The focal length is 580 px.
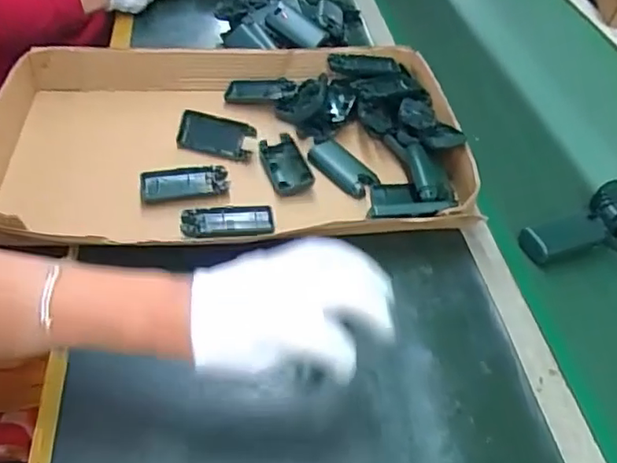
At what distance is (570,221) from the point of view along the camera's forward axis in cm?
62.1

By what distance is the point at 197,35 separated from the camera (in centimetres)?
88.9

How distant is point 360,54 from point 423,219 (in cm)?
31.8

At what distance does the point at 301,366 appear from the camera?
39.4 centimetres

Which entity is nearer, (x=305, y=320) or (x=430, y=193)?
(x=305, y=320)

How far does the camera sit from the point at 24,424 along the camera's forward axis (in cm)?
71.8

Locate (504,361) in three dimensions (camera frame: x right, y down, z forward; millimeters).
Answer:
(173, 115, 512)

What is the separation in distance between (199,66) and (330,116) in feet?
0.62

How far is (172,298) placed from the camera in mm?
410

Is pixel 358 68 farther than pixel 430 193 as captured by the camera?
Yes

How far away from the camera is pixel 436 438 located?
1.522ft

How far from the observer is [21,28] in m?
0.83

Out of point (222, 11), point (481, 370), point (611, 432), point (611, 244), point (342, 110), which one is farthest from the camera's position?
point (222, 11)

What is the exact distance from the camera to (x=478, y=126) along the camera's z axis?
1.17m

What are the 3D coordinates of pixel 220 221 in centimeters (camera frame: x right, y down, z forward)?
(-9.1, -1.0, 60.3)

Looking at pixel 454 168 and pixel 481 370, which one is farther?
pixel 454 168

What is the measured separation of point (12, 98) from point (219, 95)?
25.9cm

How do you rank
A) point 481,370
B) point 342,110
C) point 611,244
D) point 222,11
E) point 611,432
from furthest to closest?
1. point 222,11
2. point 342,110
3. point 611,244
4. point 611,432
5. point 481,370

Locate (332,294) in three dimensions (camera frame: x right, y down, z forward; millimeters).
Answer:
(17, 43, 398)

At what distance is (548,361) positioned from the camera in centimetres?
52.5

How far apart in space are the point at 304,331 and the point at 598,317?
1.243 ft

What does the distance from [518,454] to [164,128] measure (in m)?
0.57

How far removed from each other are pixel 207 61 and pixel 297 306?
46.9 cm
